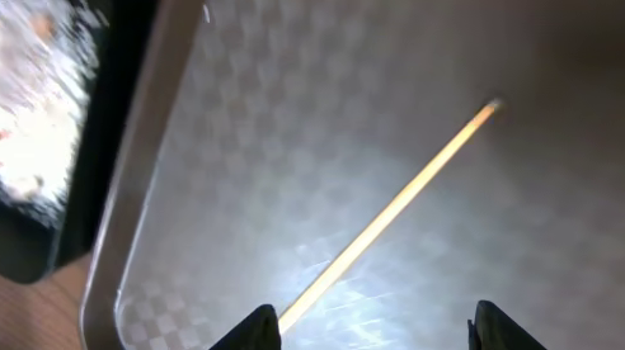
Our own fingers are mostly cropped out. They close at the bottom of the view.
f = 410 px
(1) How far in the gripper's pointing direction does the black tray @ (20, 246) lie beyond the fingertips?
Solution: Estimated 13.9 cm.
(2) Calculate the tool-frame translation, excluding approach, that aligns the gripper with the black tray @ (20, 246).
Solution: Go 21.3 cm left and 6.5 cm down.
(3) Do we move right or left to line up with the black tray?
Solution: Left, no doubt.
